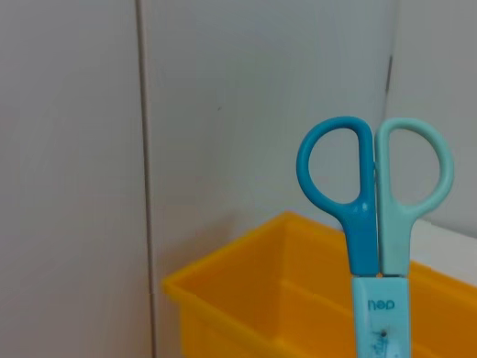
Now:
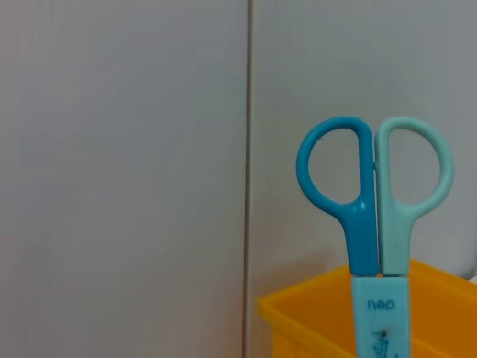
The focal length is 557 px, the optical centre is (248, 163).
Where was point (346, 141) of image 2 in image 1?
[247, 107]
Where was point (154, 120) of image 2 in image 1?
[37, 109]
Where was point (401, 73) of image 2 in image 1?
[299, 32]
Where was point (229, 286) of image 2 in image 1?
[134, 265]
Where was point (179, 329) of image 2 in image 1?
[83, 315]
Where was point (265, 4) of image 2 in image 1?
out of view
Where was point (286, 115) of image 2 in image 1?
[184, 87]
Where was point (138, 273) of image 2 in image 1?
[33, 268]
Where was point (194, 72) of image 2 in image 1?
[78, 53]
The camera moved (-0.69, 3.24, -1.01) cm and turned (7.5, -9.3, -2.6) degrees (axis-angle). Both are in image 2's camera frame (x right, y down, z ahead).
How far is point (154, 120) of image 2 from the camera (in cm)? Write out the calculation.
Same point in image 1: (37, 109)
Lens distortion: small
Corrected for the turn = (37, 109) rotated by (-7.5, 9.3, 2.6) degrees = (137, 176)
Parallax in y = 176 − 120 = 56 px
Pixels from centre = 176 − 163 = 13 px
Depth = (focal length × move down − pixels from centre × move ahead) / parallax = (557 × 3.24 − 13 × (-1.01)) / 56 = (1804.68 − (-13.13)) / 56 = 1817.81 / 56 = 32.5 cm
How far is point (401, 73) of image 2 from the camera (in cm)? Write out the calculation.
Same point in image 1: (299, 32)
Lens distortion: small
Corrected for the turn = (299, 32) rotated by (-7.5, 9.3, 2.6) degrees = (395, 109)
Parallax in y = 109 − 73 = 36 px
Pixels from centre = 109 − 163 = -54 px
Depth = (focal length × move down − pixels from centre × move ahead) / parallax = (557 × 3.24 − (-54) × (-1.01)) / 36 = (1804.68 − 54.54) / 36 = 1750.14 / 36 = 48.6 cm
